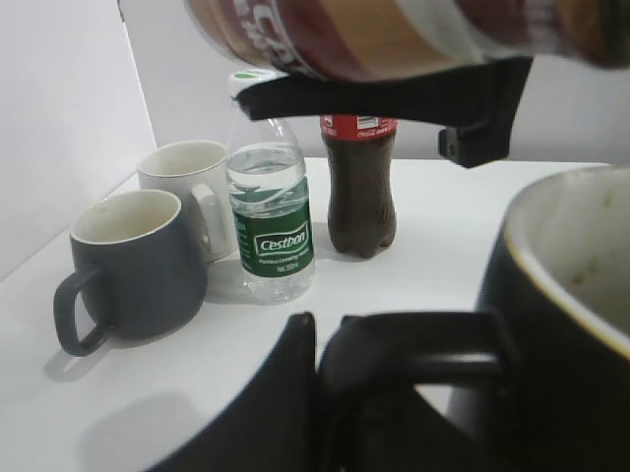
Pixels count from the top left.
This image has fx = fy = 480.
> In terms of depth, which comes first from the camera: the dark grey mug near (129, 266) or the white mug near (192, 192)? Answer in a sentence.
I'd say the dark grey mug.
> Would a 5in slot accommodate the dark grey mug near (129, 266) widthwise? (Y/N)
Y
> How far is the cola bottle from where the picture was taken? Answer in a sentence.
That's 15.8in.
